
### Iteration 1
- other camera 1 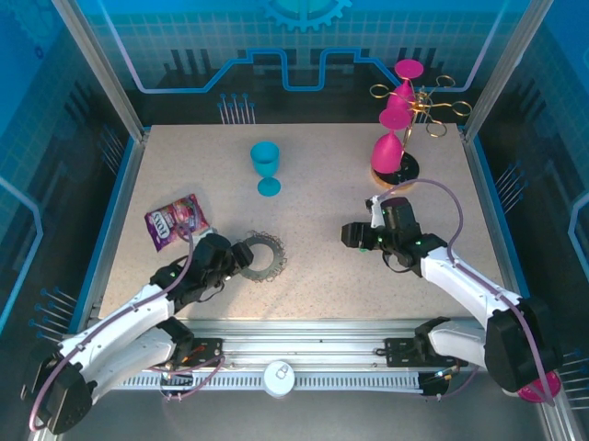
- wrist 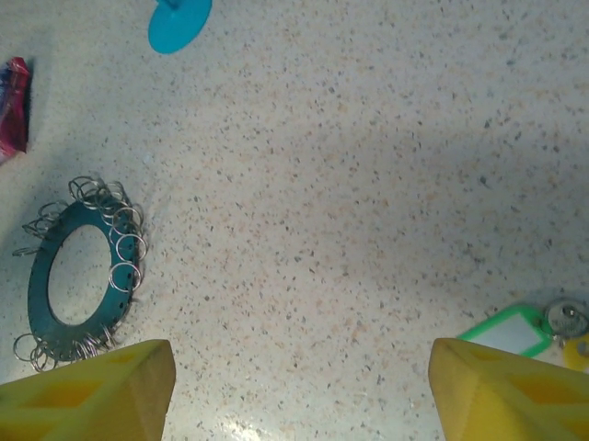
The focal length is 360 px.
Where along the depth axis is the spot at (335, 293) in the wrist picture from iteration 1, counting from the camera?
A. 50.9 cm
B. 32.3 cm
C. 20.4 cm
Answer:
C
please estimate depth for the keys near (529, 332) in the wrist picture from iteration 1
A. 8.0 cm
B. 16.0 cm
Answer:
B

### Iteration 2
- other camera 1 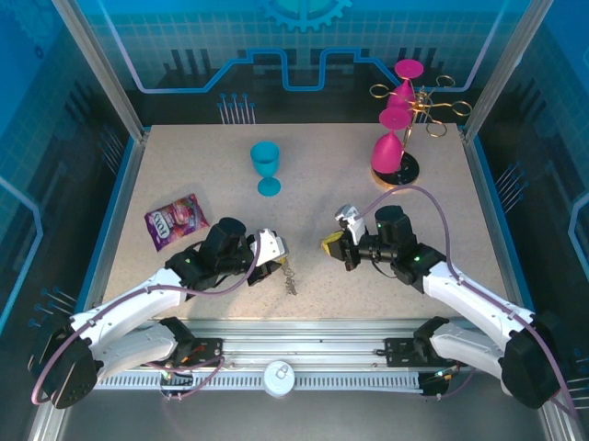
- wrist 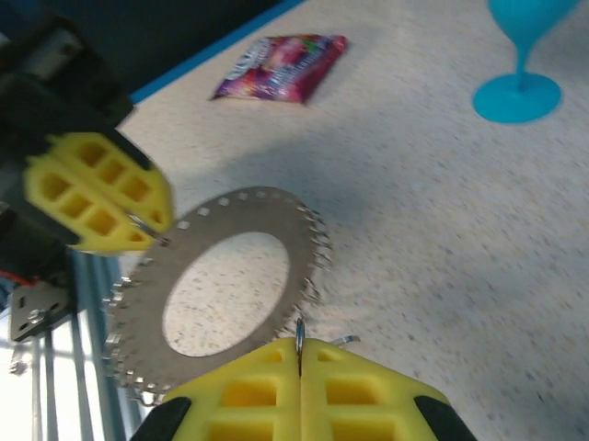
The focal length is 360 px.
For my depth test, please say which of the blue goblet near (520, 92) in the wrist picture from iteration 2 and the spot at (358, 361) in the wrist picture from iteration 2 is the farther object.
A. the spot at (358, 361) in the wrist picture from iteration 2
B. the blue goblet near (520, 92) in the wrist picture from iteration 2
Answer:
B
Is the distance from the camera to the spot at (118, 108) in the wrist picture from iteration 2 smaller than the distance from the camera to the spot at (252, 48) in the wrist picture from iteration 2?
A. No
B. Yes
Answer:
B
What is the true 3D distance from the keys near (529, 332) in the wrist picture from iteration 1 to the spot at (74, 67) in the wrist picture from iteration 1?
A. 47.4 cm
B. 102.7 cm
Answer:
A
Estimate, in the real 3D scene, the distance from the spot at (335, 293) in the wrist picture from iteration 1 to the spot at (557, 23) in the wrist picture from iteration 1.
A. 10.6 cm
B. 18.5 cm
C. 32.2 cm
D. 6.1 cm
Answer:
B
